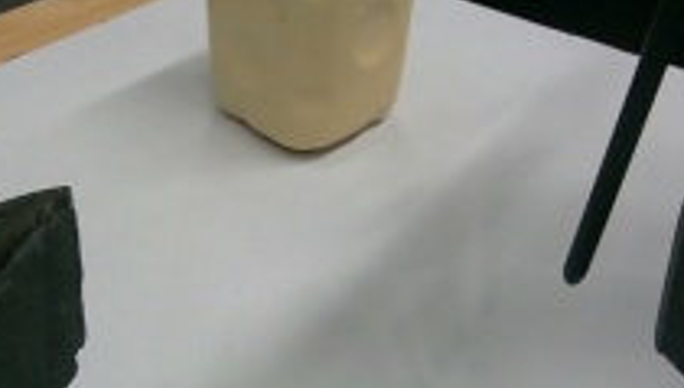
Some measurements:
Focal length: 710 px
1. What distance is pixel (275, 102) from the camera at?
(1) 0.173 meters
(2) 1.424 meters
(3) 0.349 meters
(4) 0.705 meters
3
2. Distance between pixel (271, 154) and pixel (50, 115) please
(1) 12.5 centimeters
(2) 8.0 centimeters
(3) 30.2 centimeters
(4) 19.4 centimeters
1
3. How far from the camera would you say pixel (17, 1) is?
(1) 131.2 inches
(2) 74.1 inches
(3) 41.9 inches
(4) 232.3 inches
2
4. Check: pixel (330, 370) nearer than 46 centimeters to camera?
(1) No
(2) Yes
2
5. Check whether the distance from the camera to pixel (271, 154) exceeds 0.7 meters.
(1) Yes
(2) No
2
